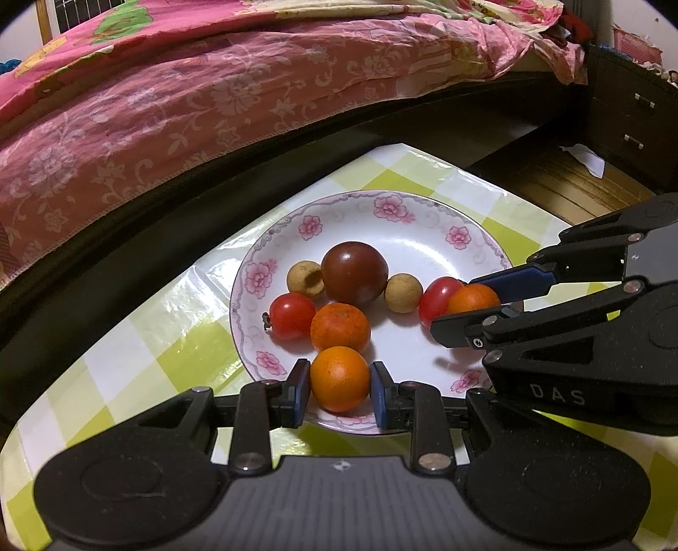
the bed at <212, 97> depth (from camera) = 20.1cm
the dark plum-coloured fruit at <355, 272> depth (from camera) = 18.6cm
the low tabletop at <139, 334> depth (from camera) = 20.8cm
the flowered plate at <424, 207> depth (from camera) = 23.1cm
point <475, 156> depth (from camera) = 49.6cm
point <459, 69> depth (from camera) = 34.3cm
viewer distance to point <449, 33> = 30.5cm
